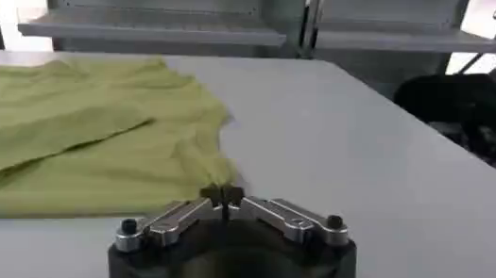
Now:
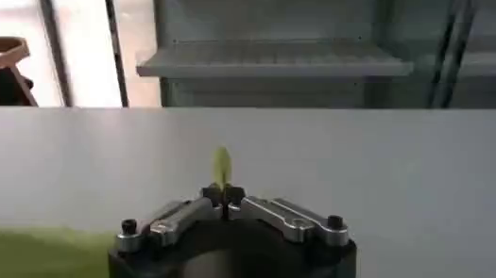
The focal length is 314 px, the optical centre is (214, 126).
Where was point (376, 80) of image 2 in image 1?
[262, 53]
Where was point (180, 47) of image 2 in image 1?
[73, 10]
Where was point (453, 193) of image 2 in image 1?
[245, 106]
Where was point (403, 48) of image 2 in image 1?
[280, 23]
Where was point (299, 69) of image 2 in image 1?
[187, 35]
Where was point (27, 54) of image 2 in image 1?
out of view
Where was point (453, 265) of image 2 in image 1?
[215, 141]
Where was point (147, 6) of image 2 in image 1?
out of view
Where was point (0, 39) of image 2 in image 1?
out of view
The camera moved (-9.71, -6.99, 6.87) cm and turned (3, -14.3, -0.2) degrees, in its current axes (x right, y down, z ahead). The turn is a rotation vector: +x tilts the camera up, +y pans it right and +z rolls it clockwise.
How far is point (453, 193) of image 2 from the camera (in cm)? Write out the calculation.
Match in image 1: (245, 106)
Lens distortion: small
Without the rotation = (245, 106) rotated by (-3, 14.3, 0.2) degrees = (328, 122)
Disparity in x = 328 - 453 = -125 px
Pixels from centre = 328 - 214 = 114 px
Depth = (focal length × move right - pixels from centre × move ahead) / disparity = (314 × (-9.71) - 114 × 6.87) / (-125) = (-3048.94 - 783.18) / (-125) = -3832.12 / (-125) = 30.7 cm
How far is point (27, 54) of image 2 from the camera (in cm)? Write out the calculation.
Match in image 1: out of view, so can't triangulate
Depth ≈ 156.7 cm
